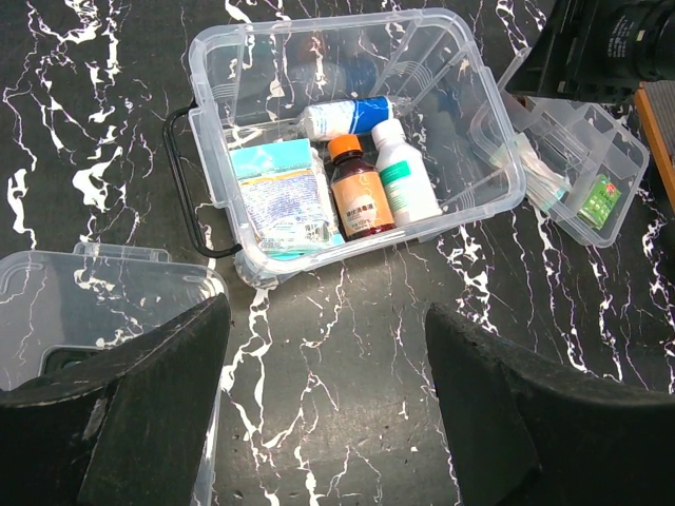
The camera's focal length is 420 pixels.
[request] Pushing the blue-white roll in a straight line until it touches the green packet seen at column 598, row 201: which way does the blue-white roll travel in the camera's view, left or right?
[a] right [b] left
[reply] a
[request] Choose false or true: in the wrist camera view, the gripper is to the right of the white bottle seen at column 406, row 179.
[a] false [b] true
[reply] a
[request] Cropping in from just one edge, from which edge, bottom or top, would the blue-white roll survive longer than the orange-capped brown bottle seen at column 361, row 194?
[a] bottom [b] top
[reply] a
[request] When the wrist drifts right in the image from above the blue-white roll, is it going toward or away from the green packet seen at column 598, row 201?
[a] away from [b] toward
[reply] b
